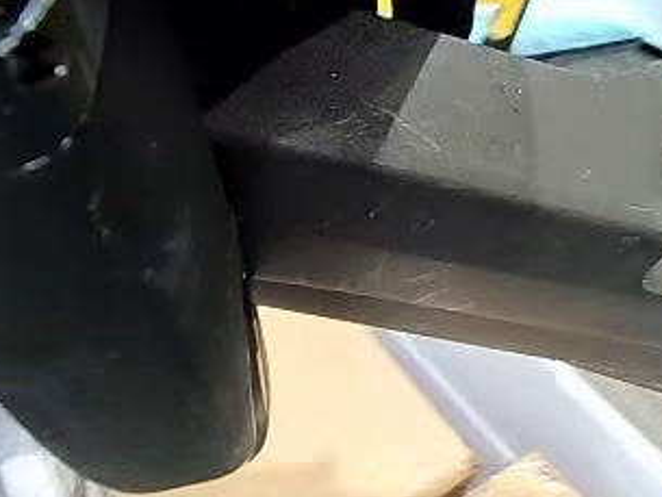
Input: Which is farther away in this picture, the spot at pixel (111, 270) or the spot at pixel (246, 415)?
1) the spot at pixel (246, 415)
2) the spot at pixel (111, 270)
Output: 1
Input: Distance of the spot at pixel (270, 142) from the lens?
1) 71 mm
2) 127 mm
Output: 1
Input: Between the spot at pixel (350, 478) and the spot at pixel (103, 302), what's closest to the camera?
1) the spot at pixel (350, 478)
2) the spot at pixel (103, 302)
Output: 2
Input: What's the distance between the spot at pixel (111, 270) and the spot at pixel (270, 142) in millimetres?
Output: 21 mm
